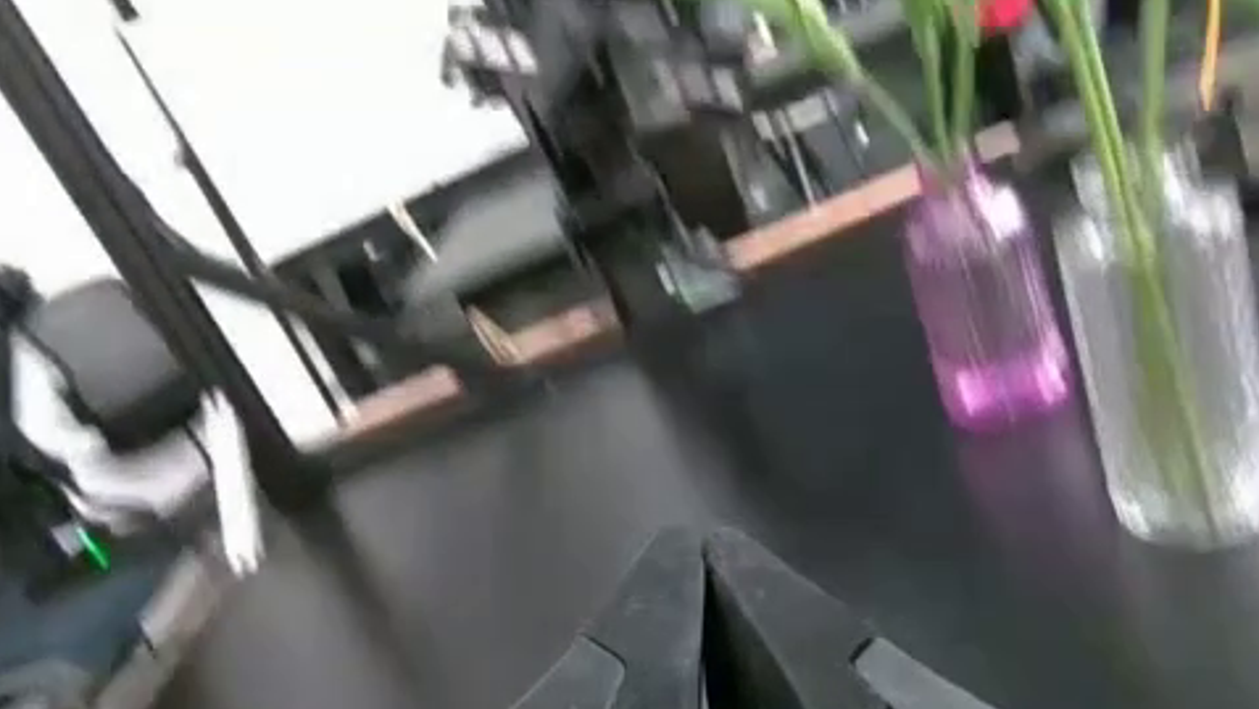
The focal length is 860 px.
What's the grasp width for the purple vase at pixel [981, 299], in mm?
59 mm
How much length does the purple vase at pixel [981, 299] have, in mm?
121 mm
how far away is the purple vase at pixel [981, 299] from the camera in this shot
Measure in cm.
40.2 cm
